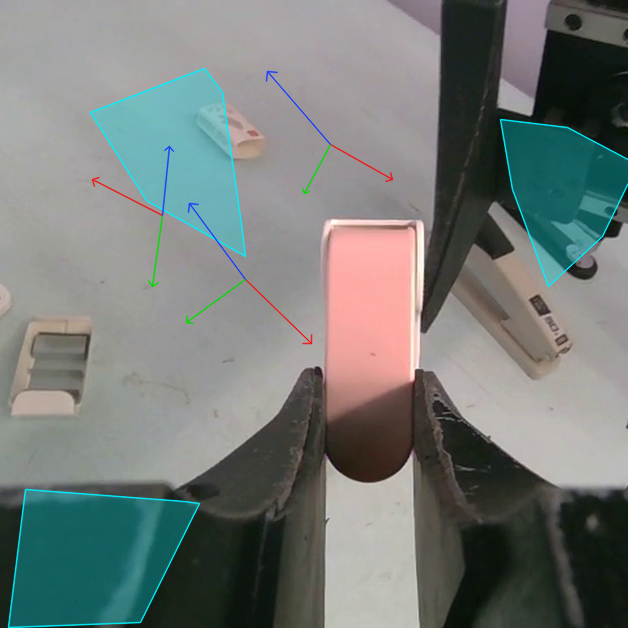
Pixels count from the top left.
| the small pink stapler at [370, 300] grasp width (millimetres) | 23 |
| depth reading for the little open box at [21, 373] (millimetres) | 299 |
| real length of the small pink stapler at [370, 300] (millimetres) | 65 |
